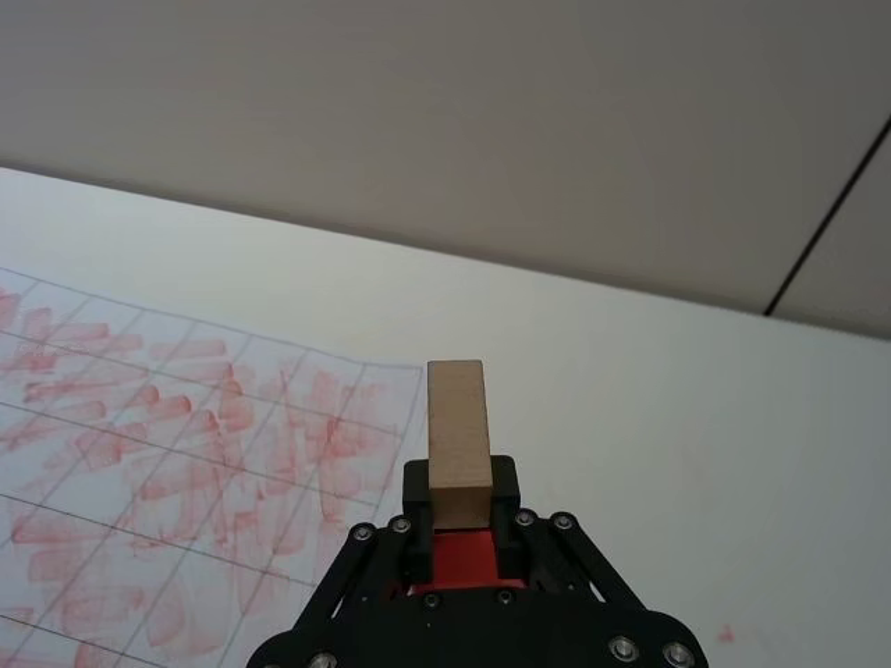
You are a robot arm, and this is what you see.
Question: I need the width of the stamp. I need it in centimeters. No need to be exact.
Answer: 2

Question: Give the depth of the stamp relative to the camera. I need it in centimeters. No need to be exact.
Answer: 17

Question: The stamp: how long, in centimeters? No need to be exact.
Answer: 5

